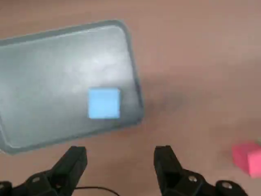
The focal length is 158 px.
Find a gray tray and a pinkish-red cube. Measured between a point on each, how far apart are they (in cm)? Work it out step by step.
Gray tray: pixel (53, 61), depth ≈ 35.4 cm
Pinkish-red cube: pixel (246, 157), depth ≈ 39.9 cm
Offset in the image plane ≈ 52.5 cm
Depth offset = 39.9 - 35.4 = 4.5 cm
Distance = √(offset in the image plane² + depth offset²) = √(52.5² + 4.5²) = 52.7 cm
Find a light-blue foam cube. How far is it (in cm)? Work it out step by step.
Pixel: (104, 103)
Edges: (88, 103), (120, 103)
Span in the image = 120 - 88 = 32 px
Physical span ≈ 6.4 cm
Distance from the camera = focal length · physical span / span in the image = 158 · 6.4 / 32 = 31.6 cm
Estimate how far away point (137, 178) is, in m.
0.418
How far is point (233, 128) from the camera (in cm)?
42.9
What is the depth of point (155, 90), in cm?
39.0
